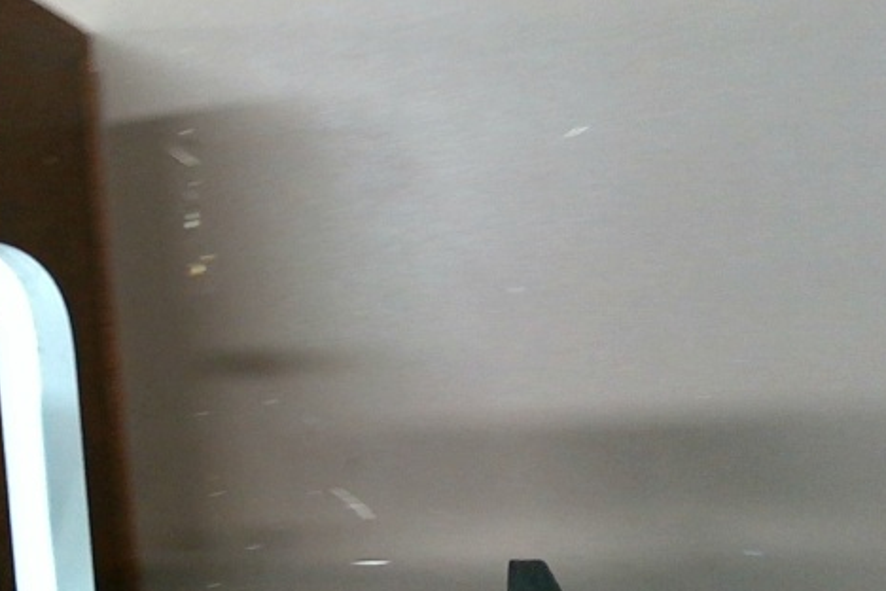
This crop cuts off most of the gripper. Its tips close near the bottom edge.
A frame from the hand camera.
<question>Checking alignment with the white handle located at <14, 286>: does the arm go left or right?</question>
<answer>left</answer>
